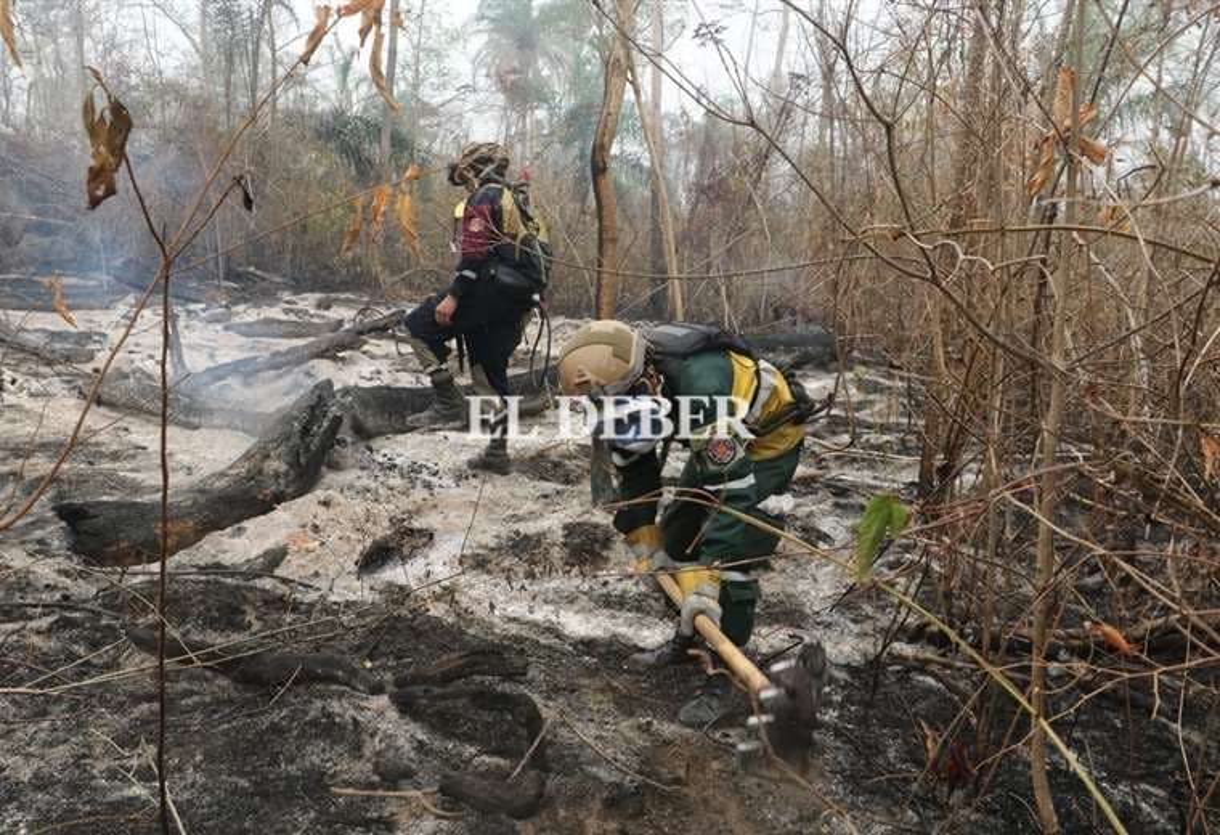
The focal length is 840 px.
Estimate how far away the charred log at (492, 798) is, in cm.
202.3
